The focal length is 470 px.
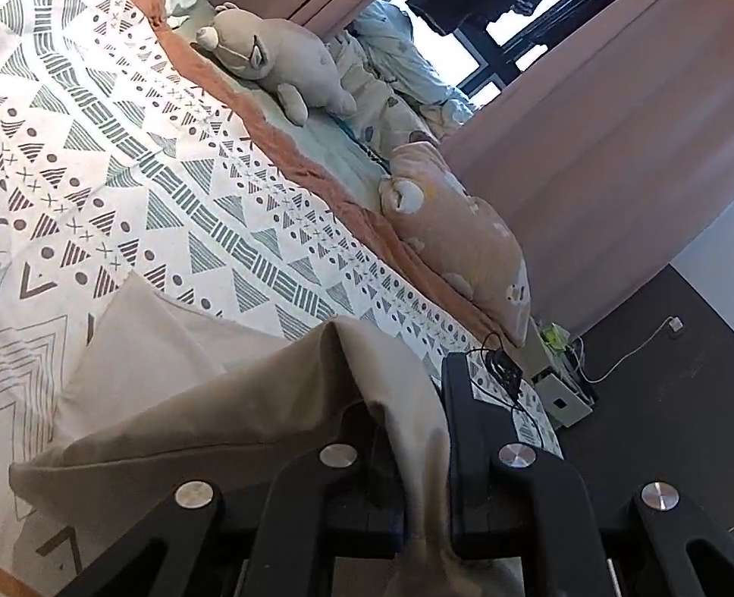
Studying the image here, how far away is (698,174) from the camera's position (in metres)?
1.752

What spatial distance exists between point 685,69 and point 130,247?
2.102m

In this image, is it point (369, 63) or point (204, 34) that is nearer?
point (204, 34)

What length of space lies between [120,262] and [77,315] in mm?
112

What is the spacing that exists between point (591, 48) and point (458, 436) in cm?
189.9

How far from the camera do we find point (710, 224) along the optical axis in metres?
1.930

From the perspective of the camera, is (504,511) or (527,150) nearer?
(504,511)

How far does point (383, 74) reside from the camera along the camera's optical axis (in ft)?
5.725

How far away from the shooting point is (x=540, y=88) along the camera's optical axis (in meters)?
1.584

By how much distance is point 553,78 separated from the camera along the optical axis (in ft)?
5.115

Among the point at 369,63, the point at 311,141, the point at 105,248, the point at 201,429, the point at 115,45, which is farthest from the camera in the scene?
the point at 369,63

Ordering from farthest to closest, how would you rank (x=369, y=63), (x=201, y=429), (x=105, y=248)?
(x=369, y=63), (x=105, y=248), (x=201, y=429)

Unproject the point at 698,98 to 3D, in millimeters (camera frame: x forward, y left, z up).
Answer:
(1539, -1456, 855)

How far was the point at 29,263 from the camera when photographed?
1.160 ft

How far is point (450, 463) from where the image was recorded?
87 mm

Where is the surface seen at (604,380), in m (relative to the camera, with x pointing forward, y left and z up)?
(1.994, -1.109, -0.416)

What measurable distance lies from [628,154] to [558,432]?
131.4cm

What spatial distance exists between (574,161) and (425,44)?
1106 millimetres

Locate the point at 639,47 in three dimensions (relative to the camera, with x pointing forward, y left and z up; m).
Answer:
(1.446, -1.087, 0.995)

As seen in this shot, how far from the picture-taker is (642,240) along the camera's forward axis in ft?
6.405

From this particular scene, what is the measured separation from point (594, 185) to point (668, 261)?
0.677 m

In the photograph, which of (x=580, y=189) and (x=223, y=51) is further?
(x=580, y=189)

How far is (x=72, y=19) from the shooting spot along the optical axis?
56.0cm
